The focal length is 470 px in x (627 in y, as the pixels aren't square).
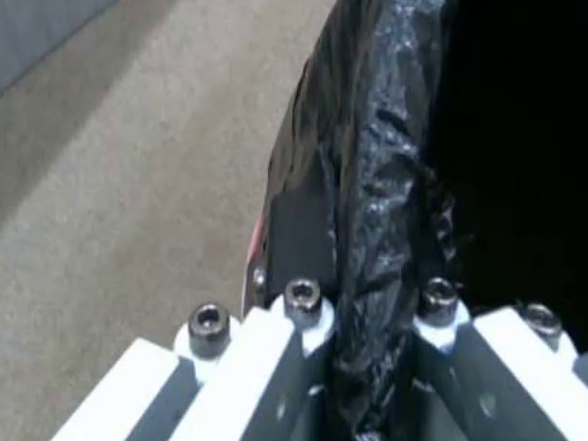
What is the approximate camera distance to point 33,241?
1.599ft

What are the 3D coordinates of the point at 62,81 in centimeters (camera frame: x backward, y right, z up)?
(-56.9, -28.4, 12.8)

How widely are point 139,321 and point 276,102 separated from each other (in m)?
0.253

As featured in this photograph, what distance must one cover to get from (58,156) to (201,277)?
0.663ft

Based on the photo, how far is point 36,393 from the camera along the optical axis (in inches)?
17.05

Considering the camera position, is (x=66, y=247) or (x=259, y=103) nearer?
(x=66, y=247)

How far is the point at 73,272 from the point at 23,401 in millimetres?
98

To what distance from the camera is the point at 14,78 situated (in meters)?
0.554

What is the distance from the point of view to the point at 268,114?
1.886 feet

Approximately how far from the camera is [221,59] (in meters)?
0.602

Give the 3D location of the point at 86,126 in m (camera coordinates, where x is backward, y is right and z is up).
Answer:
(-0.546, -0.243, 0.083)

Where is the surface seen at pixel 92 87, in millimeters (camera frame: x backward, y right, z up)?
(-569, -247, 123)

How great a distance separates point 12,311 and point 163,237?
0.151m

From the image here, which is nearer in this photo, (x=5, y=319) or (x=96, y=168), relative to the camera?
(x=5, y=319)

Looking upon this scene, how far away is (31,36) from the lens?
0.541 meters

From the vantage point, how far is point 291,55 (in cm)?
61.4

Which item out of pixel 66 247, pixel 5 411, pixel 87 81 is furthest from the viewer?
pixel 87 81

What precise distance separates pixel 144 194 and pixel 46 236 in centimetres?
10.2

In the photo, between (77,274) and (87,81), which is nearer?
(77,274)

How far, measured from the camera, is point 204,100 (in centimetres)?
57.5

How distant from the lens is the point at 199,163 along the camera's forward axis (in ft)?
1.772

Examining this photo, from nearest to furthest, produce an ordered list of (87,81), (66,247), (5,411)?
(5,411)
(66,247)
(87,81)

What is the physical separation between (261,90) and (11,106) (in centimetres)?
29.7
